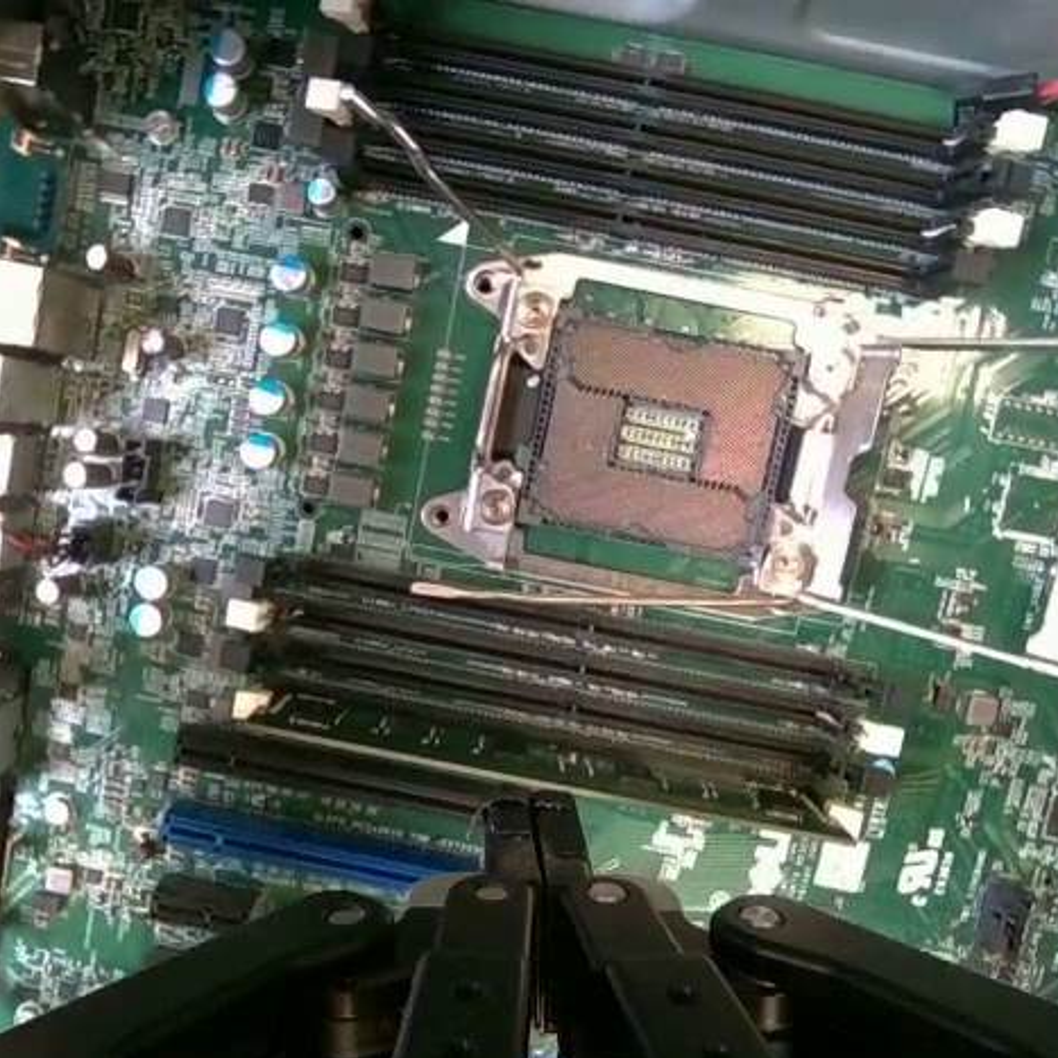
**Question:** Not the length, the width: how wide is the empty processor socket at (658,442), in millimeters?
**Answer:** 58 mm.

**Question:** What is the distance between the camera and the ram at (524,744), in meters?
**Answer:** 0.209 m.

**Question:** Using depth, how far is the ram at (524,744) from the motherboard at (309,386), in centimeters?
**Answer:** 9.9 cm.

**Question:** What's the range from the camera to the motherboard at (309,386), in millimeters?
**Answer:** 214 mm.

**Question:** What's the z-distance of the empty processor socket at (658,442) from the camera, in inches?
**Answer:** 8.3 in.

